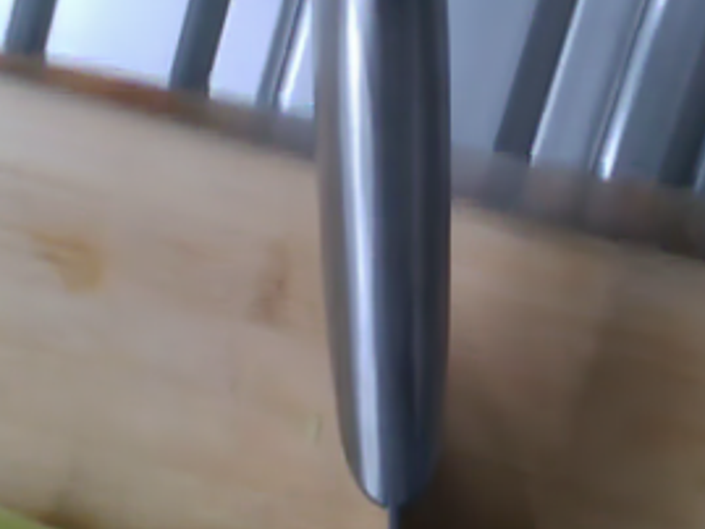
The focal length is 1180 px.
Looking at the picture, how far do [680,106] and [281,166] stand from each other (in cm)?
9.7

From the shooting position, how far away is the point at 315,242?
10.73 inches

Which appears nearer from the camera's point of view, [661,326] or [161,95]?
[661,326]

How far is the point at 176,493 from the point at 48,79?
0.343ft

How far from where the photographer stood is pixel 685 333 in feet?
0.883

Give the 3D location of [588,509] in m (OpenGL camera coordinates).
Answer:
(0.056, -0.058, -0.276)

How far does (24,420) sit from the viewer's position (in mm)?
284

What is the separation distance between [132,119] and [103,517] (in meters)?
0.095

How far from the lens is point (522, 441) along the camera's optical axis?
0.275 metres

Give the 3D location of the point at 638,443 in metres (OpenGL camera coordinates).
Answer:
(0.067, -0.042, -0.273)

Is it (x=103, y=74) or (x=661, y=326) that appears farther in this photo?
(x=103, y=74)

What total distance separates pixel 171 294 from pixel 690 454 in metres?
0.127

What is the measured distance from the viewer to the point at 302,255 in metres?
0.273

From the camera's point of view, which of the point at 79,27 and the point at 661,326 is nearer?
the point at 661,326

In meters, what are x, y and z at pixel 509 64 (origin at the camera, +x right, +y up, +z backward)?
(0.038, 0.048, -0.285)

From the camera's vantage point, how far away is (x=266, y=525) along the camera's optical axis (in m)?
0.282

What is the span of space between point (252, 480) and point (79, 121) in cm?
9.2

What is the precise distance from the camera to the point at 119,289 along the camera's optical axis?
0.911ft

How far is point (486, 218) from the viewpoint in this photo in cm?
27.2

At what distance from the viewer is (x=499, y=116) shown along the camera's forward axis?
28.6cm

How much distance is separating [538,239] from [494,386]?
0.117 feet
